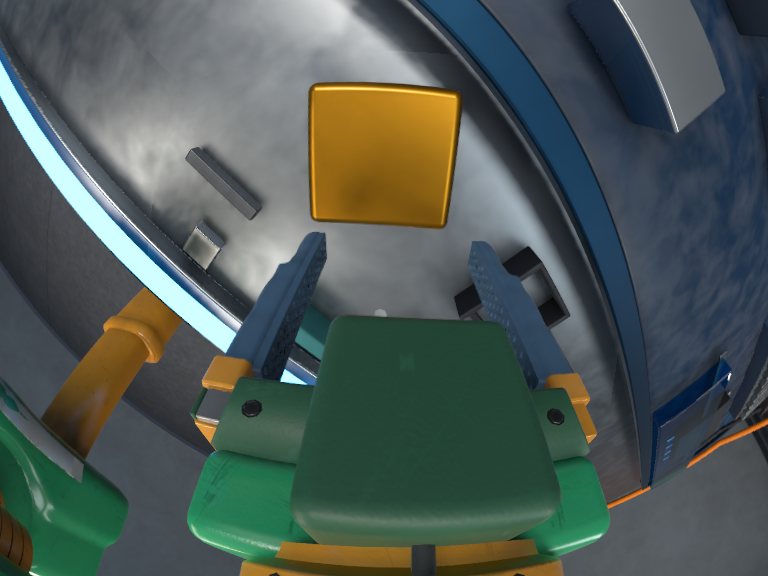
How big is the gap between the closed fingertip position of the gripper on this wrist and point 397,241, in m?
0.098

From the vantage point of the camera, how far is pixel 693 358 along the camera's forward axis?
28.9 cm

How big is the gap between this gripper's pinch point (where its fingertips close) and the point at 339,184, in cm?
5.4

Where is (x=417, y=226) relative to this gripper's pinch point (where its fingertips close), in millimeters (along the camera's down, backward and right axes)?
(-17, -21, 13)

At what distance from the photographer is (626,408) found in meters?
0.426

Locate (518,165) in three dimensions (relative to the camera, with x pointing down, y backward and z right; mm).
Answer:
(-101, -219, 111)

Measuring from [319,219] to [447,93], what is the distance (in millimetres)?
110

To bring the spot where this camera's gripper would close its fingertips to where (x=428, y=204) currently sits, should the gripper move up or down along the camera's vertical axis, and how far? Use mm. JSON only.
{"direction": "up", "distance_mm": 29}

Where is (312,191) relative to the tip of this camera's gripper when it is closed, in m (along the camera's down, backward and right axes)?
(-0.038, -0.009, -0.052)

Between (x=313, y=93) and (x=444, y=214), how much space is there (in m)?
0.108

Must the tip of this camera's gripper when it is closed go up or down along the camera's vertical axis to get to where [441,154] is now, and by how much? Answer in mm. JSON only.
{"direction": "up", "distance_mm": 55}

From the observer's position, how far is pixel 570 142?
0.149 m

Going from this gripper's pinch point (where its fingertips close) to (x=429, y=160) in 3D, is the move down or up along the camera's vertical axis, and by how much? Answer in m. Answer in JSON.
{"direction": "up", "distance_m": 0.052}

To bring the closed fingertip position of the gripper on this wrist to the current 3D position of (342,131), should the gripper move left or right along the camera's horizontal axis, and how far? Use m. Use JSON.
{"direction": "left", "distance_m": 0.032}

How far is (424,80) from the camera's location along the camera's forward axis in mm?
187

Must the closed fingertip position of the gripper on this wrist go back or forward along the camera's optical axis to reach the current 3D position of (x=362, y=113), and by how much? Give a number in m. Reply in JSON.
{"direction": "back", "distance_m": 0.018}

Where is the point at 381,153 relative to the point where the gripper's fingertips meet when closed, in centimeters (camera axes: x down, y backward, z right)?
(-5.6, 0.5, -1.0)

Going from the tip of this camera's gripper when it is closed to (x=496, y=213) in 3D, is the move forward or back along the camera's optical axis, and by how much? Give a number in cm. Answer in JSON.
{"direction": "forward", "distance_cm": 7.7}

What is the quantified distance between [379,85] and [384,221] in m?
0.083

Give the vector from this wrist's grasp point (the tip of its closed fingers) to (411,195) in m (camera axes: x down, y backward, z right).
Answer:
(-0.034, -0.008, 0.008)
